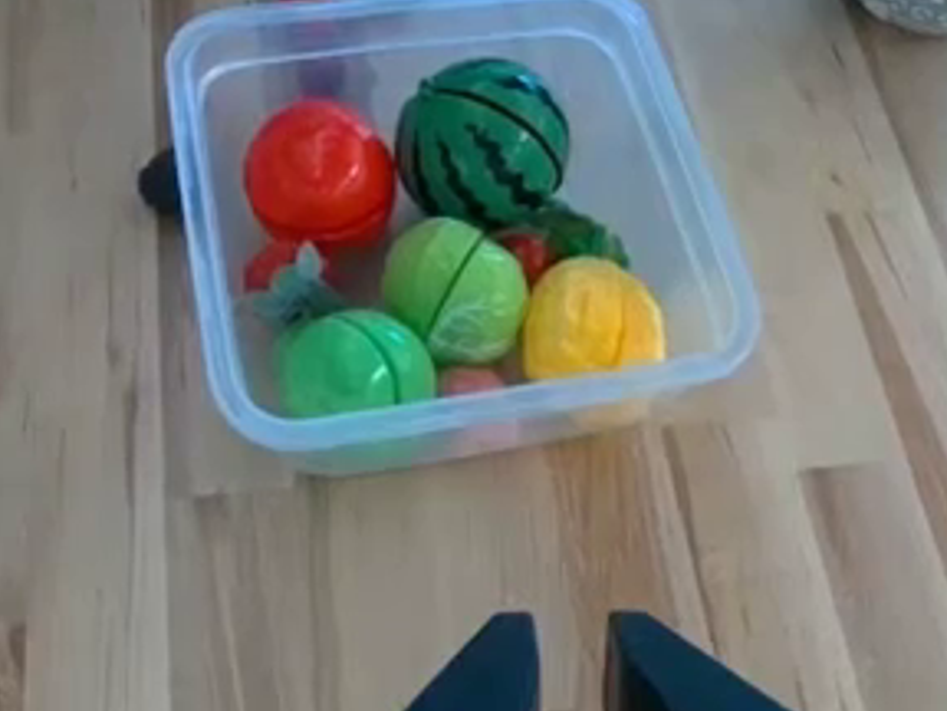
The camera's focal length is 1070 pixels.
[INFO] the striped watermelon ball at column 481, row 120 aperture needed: 63 mm
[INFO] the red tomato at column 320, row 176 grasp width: 56 mm
